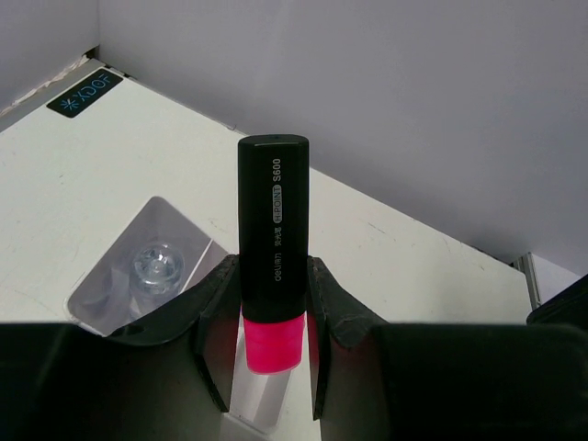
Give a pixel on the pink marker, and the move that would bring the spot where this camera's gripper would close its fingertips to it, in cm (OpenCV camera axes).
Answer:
(274, 220), offset (0.1, -1.8, -2.3)

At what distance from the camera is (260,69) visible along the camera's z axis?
1.616 feet

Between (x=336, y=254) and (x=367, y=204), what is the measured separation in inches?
4.55

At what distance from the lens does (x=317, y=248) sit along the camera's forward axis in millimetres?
440

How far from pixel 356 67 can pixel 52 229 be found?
38.9 cm

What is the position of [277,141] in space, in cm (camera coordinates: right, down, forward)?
(-0.3, -2.8, 12.0)

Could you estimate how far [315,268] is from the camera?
0.124m

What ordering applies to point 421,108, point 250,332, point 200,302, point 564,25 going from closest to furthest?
point 200,302, point 250,332, point 564,25, point 421,108

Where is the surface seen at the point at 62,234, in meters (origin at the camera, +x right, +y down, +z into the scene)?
(-0.215, 0.010, 0.343)

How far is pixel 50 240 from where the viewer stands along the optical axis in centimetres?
33.5

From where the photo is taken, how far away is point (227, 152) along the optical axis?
48.6 centimetres

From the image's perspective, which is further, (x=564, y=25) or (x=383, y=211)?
(x=383, y=211)

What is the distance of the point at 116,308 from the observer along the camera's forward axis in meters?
0.217

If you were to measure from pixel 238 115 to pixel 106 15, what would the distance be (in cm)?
22.6

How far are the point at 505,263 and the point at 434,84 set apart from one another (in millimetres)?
350

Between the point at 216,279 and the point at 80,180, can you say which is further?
the point at 80,180

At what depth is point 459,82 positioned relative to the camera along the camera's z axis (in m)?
0.433

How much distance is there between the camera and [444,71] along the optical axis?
1.408 ft
